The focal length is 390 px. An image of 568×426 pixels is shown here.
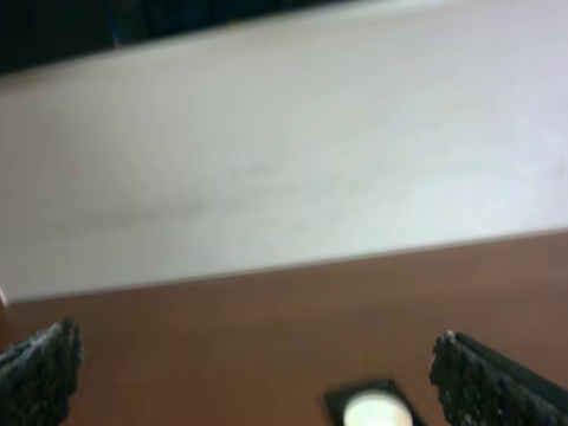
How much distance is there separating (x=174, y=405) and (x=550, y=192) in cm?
61.4

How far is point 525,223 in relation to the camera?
0.626 m

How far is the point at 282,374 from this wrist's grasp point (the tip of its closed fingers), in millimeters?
342

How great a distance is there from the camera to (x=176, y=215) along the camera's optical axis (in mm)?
627

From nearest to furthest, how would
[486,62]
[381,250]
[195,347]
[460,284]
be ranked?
[195,347], [460,284], [486,62], [381,250]

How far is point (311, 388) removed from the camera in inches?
15.06

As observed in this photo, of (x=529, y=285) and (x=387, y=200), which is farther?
(x=387, y=200)

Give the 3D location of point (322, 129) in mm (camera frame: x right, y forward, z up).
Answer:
(57, 583, 126)

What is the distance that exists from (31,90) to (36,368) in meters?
0.635

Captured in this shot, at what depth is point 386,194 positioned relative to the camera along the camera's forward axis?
61.4cm

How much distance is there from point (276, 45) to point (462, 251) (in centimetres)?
41.9

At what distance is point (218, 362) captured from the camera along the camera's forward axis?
1.442 feet

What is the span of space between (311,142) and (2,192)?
0.519 m

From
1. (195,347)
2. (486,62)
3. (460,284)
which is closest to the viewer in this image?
(195,347)

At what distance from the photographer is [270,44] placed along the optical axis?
546 millimetres

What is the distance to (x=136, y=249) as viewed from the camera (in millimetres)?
646

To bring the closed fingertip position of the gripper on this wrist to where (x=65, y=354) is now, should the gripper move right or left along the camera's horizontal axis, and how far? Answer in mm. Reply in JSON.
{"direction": "left", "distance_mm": 45}

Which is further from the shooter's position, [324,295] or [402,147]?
[402,147]

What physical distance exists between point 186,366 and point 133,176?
316mm

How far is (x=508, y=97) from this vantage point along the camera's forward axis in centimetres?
56.7

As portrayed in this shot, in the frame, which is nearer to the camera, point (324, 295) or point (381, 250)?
point (324, 295)

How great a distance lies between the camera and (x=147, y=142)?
0.590 metres

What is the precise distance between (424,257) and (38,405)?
59.4 centimetres

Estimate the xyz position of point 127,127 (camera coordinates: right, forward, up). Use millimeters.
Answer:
(-243, 583, 133)

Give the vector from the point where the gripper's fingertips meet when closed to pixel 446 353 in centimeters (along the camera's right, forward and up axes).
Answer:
(4.8, 0.5, -0.2)

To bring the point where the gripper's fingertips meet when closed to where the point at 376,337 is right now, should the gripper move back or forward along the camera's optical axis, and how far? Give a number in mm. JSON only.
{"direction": "forward", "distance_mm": 349}

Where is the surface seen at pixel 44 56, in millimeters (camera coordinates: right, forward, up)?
(-407, 628, 267)
